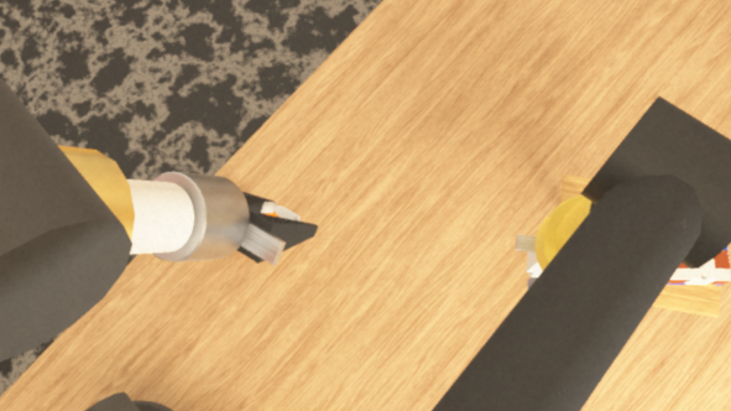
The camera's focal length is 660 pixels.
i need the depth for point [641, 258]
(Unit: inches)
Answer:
12.8 in
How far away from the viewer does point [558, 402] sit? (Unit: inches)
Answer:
11.2 in
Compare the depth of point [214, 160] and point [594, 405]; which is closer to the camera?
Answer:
point [594, 405]
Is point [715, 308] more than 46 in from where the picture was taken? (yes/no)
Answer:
no
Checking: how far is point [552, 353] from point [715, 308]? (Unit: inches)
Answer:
23.3 in
